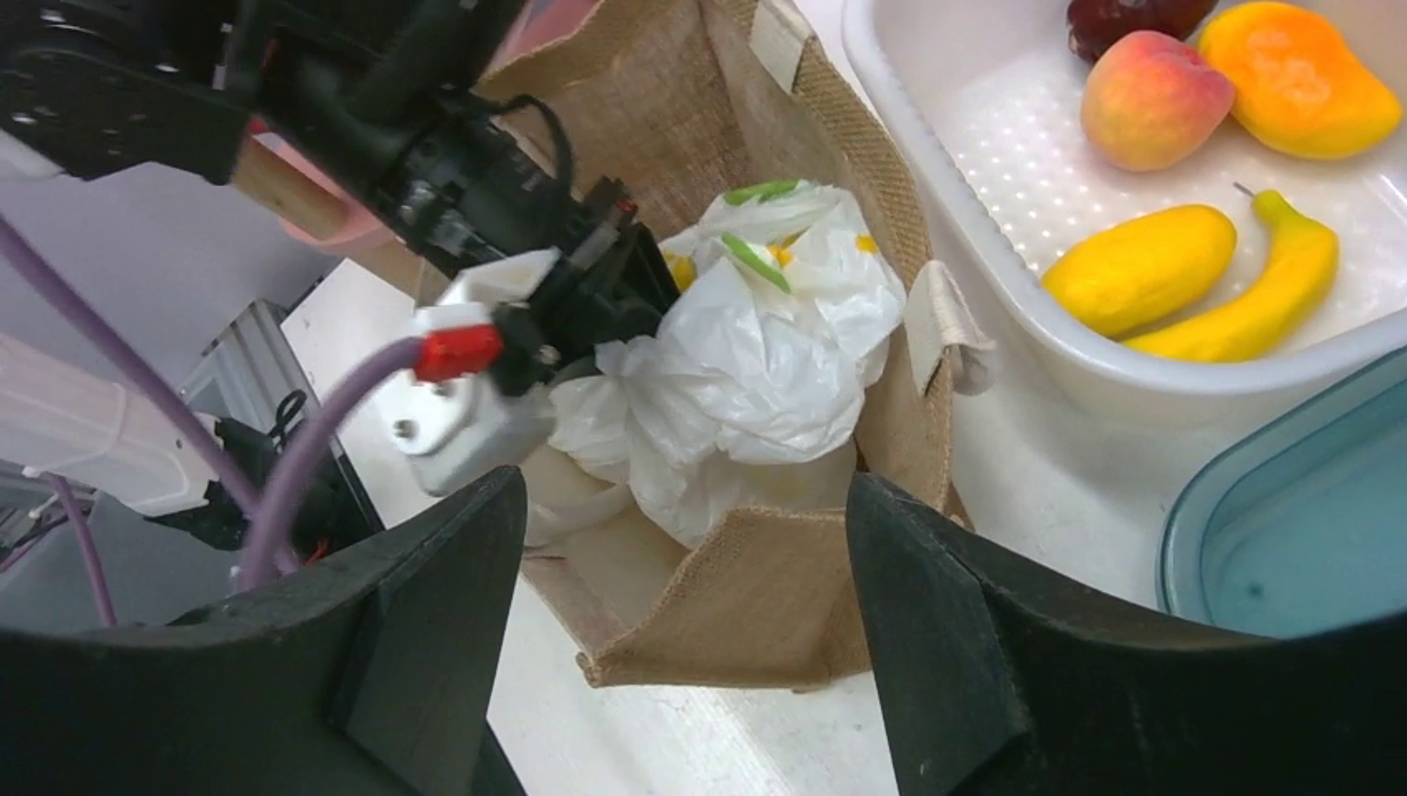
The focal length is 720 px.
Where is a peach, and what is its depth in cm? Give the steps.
Position in the image: (1153, 101)
Endpoints: (1098, 59), (1198, 146)
Apparent size = √((1198 − 1098)² + (146 − 59)²) = 133 px
True size ≈ 8.1 cm
Distance = focal length × true size ÷ apparent size = 720 × 8.1 ÷ 133 = 43.8 cm
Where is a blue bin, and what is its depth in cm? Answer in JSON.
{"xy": [1295, 531], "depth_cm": 38.2}
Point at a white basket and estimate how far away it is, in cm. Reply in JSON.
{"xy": [994, 184], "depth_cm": 51.1}
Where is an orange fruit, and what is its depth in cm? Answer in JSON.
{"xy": [1295, 75], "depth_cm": 41.3}
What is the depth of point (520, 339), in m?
0.206
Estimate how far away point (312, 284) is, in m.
0.811
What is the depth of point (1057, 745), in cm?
6.4
